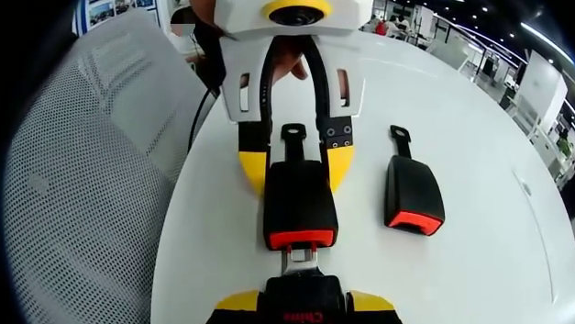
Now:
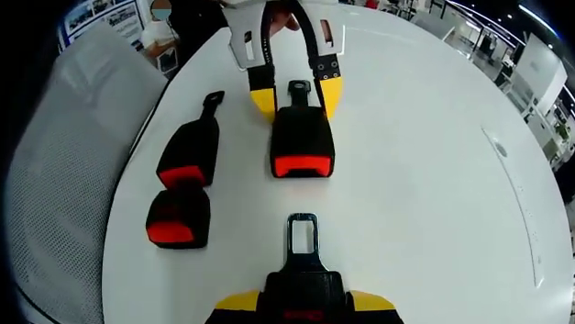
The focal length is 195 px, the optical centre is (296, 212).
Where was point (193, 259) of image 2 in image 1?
hidden
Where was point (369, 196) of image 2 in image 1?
[456, 246]
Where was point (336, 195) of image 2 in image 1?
[437, 246]
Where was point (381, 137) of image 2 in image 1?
[453, 188]
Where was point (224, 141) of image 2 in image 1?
hidden
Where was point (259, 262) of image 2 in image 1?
hidden
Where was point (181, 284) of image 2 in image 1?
out of view
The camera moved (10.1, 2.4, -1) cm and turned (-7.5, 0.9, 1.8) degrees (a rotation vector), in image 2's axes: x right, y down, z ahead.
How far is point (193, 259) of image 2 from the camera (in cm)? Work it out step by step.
Match in image 1: hidden, so can't triangulate
Estimated depth ≈ 14.0 cm
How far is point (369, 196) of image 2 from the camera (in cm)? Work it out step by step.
Match in image 1: (456, 246)
Lens distortion: too large to triangulate
Estimated depth ≈ 16.5 cm
